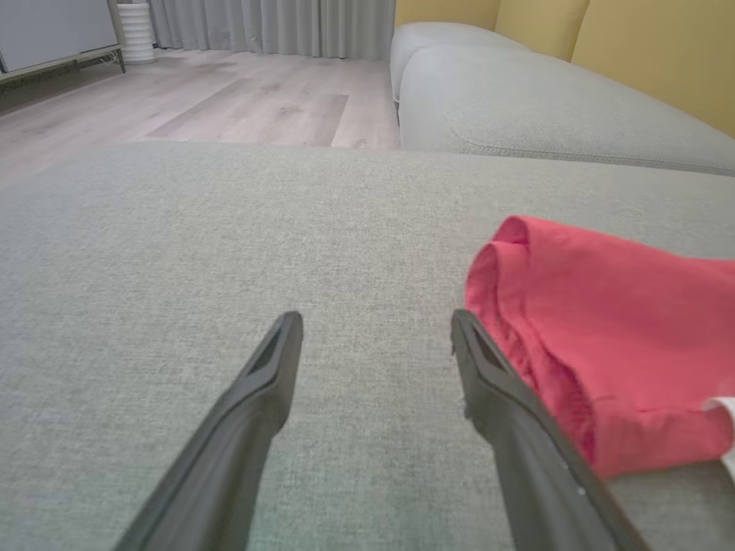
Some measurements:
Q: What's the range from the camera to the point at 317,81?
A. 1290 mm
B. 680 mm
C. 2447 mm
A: C
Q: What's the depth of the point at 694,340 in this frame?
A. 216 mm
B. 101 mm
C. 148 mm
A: C
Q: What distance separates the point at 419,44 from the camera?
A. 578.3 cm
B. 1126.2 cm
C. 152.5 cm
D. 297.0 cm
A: C
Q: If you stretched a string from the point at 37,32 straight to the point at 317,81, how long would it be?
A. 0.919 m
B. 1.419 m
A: B
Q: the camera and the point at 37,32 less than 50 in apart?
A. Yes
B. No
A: B
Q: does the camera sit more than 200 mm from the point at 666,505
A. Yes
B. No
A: B
